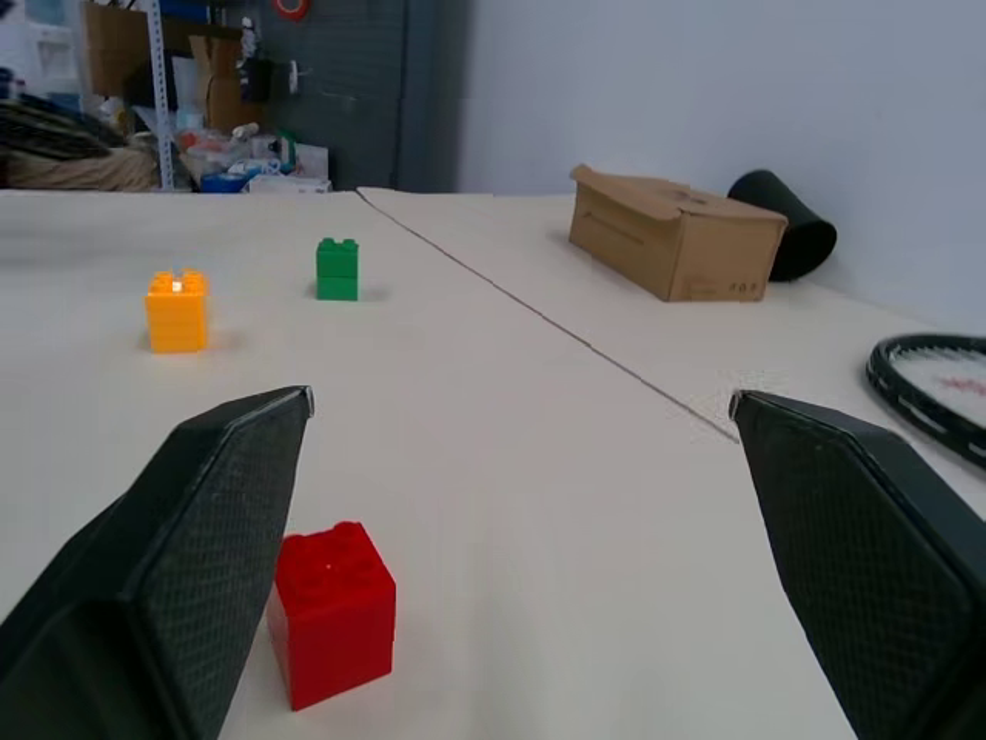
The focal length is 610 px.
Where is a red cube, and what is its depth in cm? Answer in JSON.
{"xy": [335, 612], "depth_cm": 15.8}
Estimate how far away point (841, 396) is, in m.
0.400
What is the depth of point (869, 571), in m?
0.066
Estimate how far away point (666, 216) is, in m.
0.530
